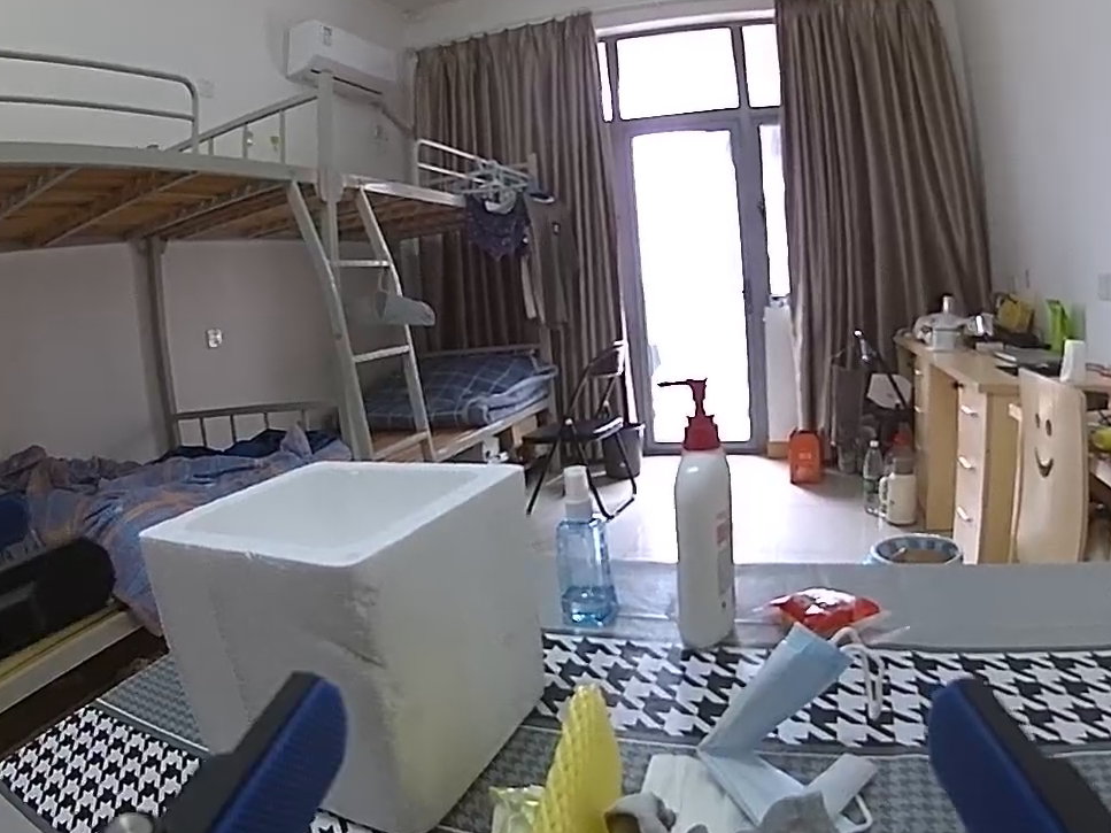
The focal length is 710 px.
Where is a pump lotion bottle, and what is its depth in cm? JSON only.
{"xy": [702, 524], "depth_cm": 49.8}
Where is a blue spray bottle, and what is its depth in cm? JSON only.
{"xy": [586, 550], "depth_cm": 56.4}
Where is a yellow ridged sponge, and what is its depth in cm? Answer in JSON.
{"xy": [586, 774], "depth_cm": 29.7}
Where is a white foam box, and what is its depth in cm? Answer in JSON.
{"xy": [359, 614], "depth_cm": 29.1}
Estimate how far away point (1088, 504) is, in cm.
98.9
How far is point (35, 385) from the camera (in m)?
1.767
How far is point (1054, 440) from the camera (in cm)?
109.6
